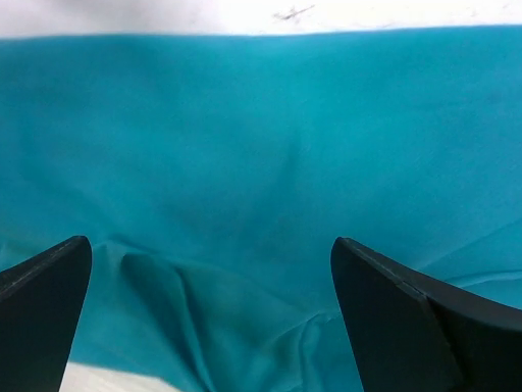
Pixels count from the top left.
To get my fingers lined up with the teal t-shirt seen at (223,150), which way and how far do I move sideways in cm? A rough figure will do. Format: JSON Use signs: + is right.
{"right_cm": 1}

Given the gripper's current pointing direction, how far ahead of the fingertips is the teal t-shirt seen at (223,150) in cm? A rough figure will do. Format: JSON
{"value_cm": 6}

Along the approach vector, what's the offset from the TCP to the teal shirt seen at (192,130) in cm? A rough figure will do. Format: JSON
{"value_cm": 6}

